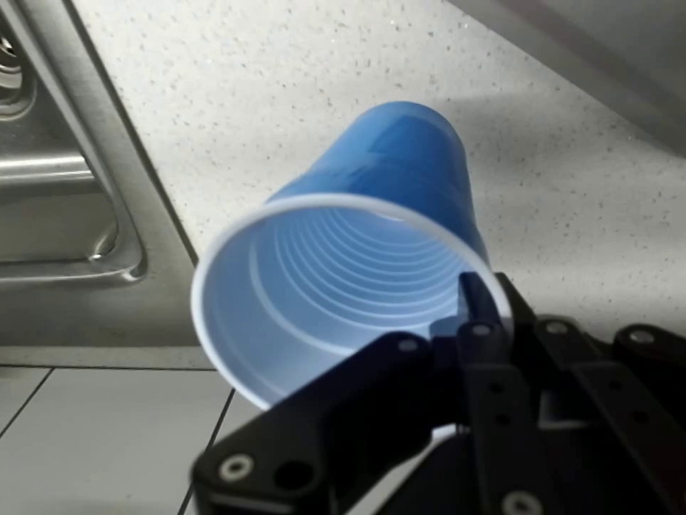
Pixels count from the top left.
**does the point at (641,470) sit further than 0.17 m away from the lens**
no

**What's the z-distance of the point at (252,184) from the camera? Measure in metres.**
about 0.355 m

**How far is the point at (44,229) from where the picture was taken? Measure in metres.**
about 0.438 m

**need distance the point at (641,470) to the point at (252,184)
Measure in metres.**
about 0.312 m

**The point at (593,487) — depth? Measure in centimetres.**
about 7.9 cm

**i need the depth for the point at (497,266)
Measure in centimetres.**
about 35.8 cm

